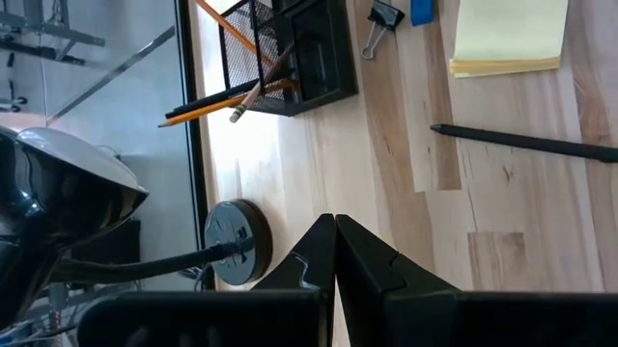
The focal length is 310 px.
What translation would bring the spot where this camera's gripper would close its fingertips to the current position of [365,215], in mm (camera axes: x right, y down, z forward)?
(50, 25, 240)

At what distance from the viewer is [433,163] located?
11.87 inches

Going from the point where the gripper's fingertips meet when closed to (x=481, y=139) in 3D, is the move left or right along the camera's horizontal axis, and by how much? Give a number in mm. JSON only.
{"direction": "right", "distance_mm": 138}

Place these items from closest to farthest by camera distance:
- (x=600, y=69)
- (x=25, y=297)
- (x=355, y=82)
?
(x=600, y=69)
(x=25, y=297)
(x=355, y=82)

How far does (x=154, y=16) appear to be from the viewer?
2388mm

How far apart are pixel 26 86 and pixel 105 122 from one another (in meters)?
2.839

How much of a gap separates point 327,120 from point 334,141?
27 millimetres

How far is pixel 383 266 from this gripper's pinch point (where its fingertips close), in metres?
0.042

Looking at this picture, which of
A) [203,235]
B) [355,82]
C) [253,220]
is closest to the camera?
[355,82]

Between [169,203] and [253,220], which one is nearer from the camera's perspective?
[253,220]

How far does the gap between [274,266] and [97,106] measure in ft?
11.604

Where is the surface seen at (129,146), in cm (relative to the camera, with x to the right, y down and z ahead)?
(-159.6, -25.8, 273.1)

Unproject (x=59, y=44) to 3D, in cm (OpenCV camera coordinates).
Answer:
(-271.8, -142.0, 333.5)

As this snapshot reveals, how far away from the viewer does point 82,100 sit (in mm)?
3373

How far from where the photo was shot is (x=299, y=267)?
0.067m

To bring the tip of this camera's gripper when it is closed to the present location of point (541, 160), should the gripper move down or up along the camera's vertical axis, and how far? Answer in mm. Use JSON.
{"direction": "up", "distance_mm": 32}

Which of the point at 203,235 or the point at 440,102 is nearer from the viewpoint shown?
the point at 440,102

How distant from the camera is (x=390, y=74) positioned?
0.325 m

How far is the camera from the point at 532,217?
253 millimetres

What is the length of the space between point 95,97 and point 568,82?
3868 mm

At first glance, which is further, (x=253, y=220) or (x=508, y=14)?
(x=253, y=220)

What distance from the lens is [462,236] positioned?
28.8cm

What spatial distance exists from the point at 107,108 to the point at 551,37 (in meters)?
3.542

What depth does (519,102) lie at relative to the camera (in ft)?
0.838

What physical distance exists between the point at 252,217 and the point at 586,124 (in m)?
0.369

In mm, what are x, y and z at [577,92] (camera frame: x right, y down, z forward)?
(200, -63, 232)

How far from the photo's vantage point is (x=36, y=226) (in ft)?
0.787
